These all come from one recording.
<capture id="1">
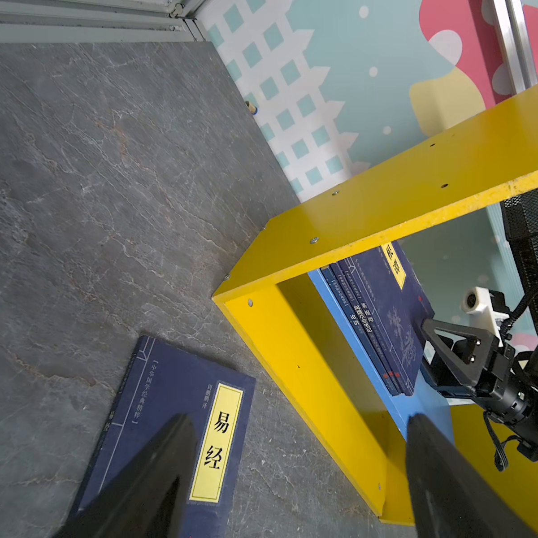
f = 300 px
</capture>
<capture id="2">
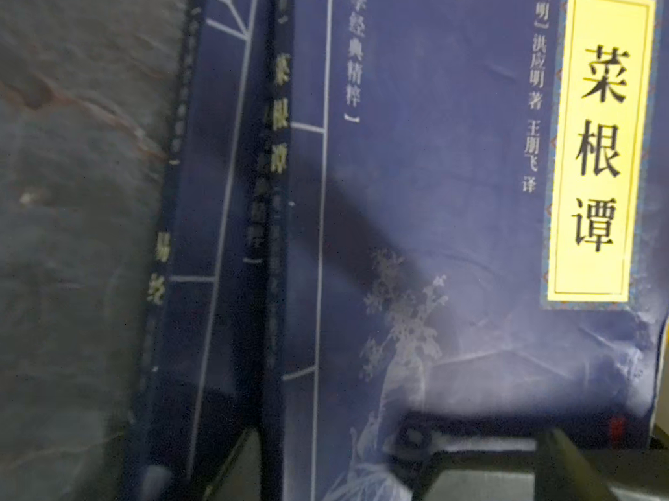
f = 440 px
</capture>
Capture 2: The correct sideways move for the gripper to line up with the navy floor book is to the right.
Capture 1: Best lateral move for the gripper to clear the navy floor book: right.
